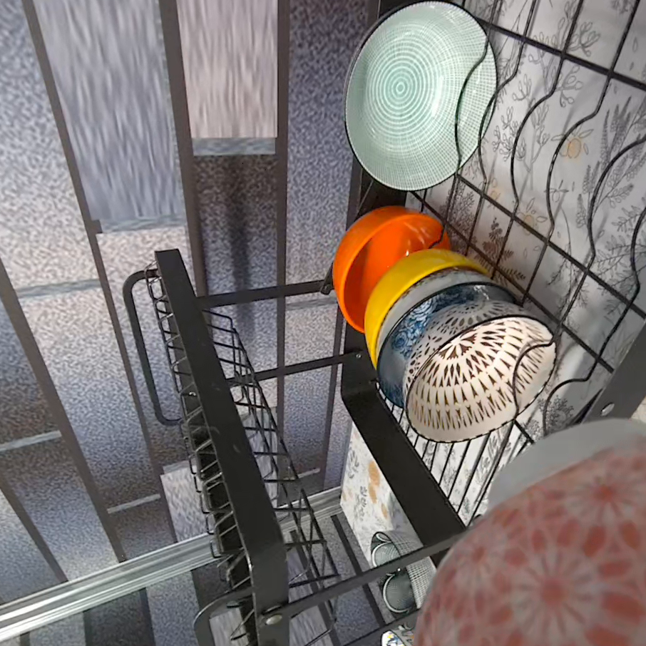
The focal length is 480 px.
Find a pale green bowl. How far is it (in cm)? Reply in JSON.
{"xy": [422, 75], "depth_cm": 35.2}
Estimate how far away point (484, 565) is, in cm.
8.9
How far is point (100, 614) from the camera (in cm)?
77.9
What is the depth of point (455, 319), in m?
0.308
